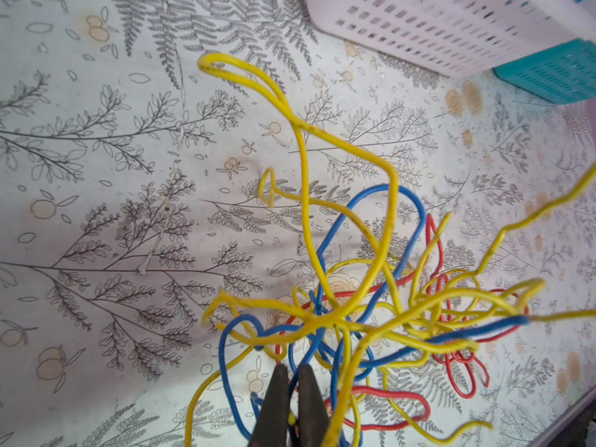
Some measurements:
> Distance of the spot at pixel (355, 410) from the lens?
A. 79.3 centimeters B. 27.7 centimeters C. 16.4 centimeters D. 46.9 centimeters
C
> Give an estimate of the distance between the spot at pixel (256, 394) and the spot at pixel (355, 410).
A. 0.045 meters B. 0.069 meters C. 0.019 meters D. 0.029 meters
B
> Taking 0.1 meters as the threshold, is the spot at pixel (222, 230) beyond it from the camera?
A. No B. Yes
B
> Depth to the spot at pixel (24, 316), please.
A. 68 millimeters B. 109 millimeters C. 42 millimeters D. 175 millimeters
B
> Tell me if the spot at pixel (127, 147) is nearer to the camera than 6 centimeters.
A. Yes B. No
B
